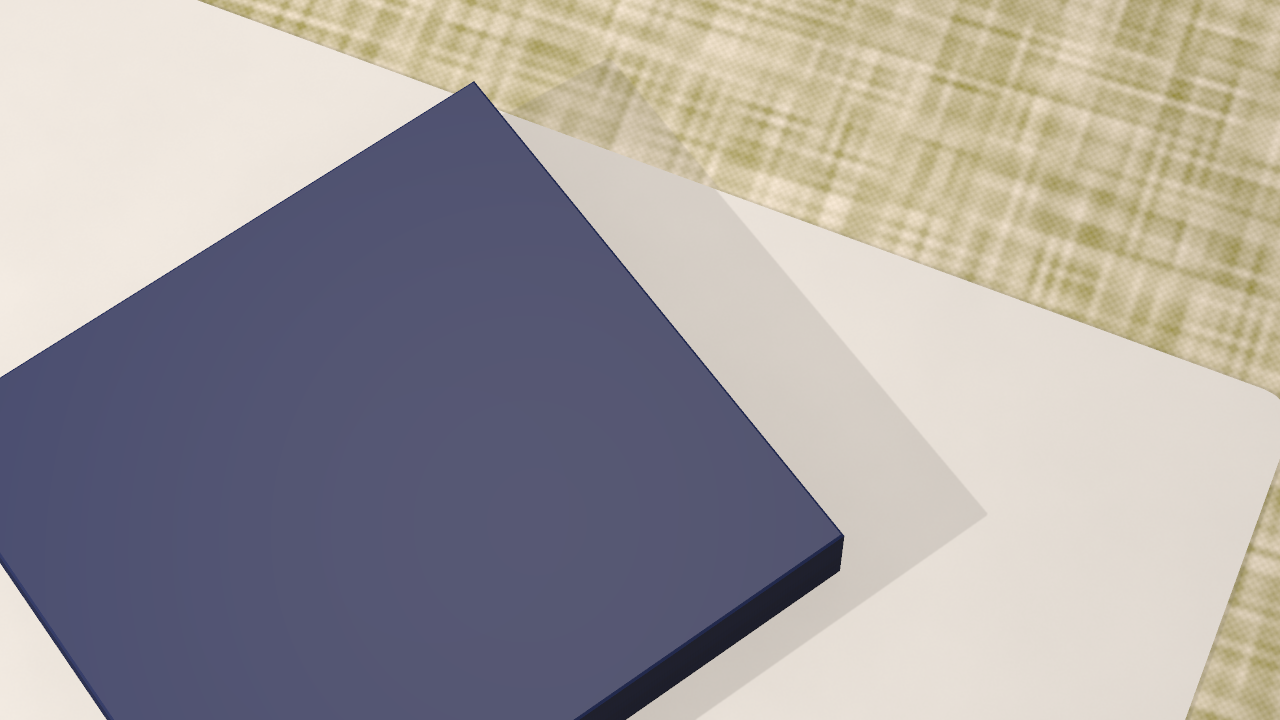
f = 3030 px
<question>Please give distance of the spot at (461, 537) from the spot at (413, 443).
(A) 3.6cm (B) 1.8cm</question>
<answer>(A) 3.6cm</answer>
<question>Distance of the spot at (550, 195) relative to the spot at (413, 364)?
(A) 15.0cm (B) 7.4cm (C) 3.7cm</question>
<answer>(B) 7.4cm</answer>
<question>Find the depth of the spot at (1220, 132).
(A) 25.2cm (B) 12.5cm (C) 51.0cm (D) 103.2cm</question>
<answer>(D) 103.2cm</answer>
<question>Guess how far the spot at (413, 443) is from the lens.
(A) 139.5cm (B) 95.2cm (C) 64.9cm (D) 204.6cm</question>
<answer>(B) 95.2cm</answer>
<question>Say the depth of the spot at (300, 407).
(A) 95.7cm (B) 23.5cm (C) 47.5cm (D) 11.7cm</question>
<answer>(A) 95.7cm</answer>
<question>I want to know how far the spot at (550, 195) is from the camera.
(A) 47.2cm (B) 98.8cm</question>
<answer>(B) 98.8cm</answer>
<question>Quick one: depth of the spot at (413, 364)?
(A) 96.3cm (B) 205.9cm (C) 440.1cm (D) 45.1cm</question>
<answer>(A) 96.3cm</answer>
